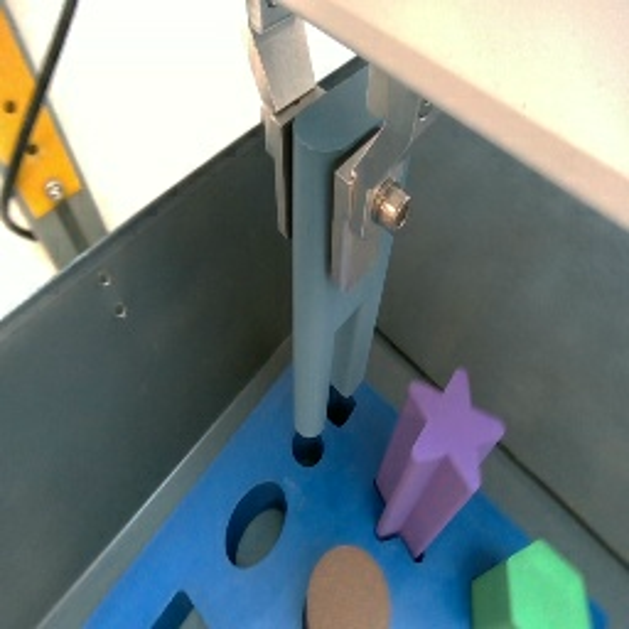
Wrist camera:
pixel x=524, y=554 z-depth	8 inches
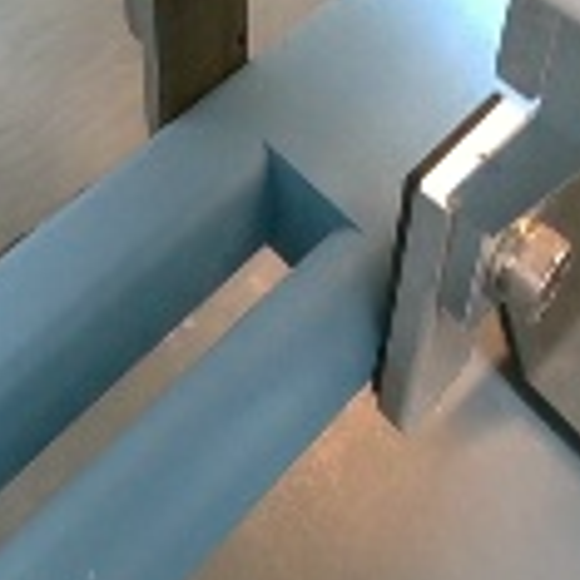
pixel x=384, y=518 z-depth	9 inches
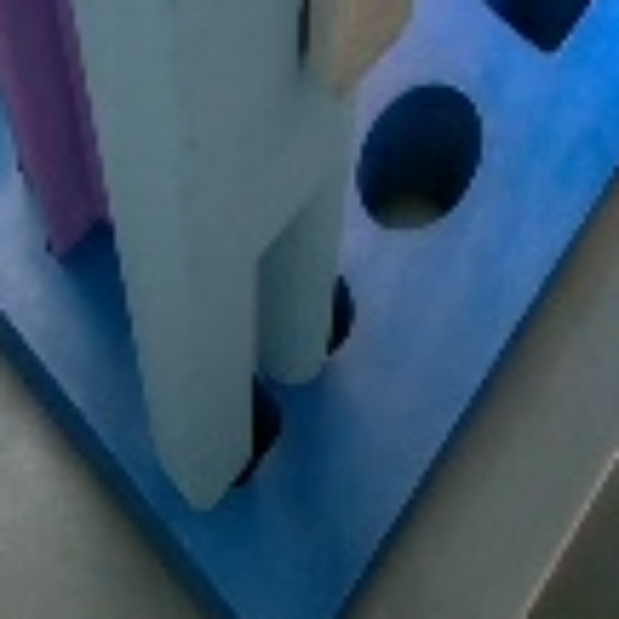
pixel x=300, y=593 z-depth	9 inches
